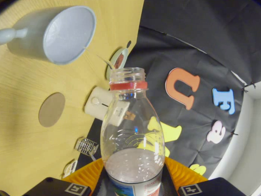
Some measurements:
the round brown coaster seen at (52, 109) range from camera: 282 mm
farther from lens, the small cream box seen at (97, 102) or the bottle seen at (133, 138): the small cream box
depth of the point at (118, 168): 88 mm
